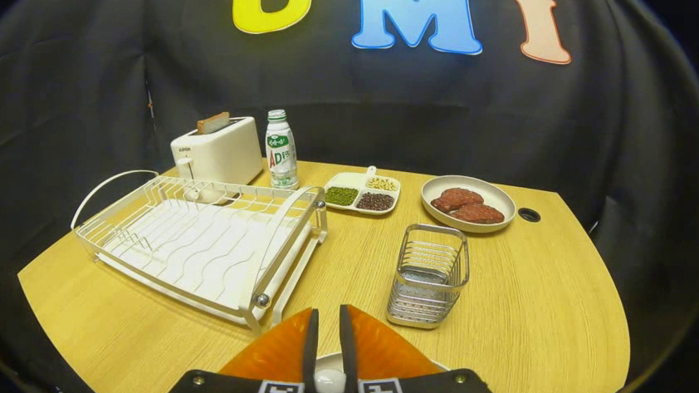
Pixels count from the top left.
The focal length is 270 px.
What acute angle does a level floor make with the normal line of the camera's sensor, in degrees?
30
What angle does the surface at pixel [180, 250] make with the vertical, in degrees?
89
